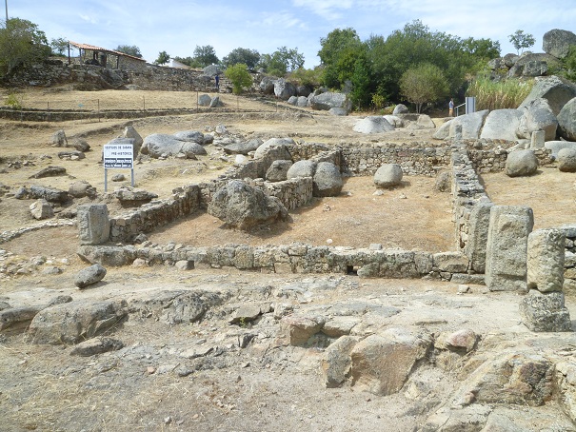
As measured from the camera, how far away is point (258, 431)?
4.10 meters

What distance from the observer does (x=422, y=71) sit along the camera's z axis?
3434 centimetres

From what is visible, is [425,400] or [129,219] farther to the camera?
[129,219]

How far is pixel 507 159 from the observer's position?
1611 cm

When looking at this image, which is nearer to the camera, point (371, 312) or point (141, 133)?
point (371, 312)

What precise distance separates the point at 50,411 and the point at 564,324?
484 cm

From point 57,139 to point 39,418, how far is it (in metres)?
19.6

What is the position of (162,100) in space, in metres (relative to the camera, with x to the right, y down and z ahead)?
(-8.82, -8.12, 34.34)

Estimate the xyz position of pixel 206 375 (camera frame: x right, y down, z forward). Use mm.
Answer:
(-819, 1596, 4898)

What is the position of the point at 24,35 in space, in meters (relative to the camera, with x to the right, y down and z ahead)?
(-18.51, -12.66, 34.34)

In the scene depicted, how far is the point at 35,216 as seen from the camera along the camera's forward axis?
12.5 metres

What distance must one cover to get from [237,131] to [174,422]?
22046mm

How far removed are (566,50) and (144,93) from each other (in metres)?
38.0

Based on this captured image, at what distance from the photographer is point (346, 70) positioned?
4044 centimetres

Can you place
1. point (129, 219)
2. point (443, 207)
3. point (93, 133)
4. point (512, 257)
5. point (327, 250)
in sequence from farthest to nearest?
point (93, 133), point (443, 207), point (129, 219), point (327, 250), point (512, 257)

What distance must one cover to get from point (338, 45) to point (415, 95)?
53.2 feet

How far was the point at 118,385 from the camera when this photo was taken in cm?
479

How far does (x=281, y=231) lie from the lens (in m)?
11.7

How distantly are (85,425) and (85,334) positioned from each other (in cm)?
173

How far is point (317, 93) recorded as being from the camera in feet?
134

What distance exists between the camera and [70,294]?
7453 mm

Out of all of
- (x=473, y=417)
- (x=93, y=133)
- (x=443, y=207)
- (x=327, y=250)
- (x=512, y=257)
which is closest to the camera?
(x=473, y=417)

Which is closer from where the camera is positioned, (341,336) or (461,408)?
(461,408)
